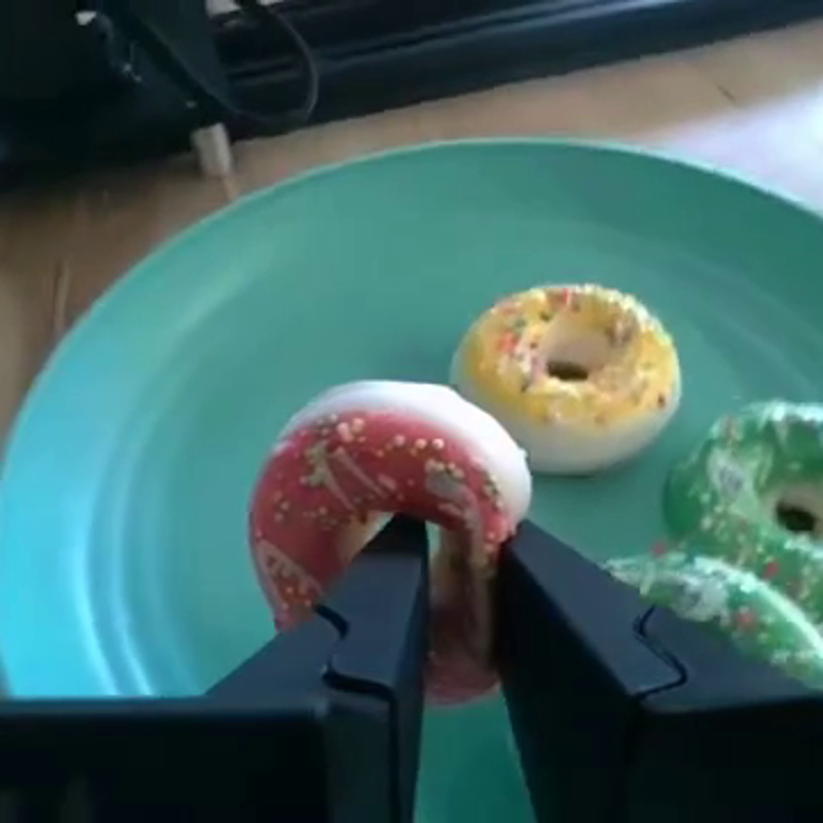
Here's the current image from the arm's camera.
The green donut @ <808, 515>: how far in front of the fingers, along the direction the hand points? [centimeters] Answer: Approximately 2.4 cm.
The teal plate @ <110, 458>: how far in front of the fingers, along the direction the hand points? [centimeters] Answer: Approximately 5.2 cm.
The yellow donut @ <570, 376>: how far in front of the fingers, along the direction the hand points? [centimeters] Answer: Approximately 5.8 cm.
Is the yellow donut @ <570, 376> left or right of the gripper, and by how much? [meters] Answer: Roughly 0.026 m to the right for the yellow donut @ <570, 376>.
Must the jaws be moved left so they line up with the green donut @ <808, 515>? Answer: nope
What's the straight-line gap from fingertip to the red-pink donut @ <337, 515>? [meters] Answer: 0.021 m, roughly.
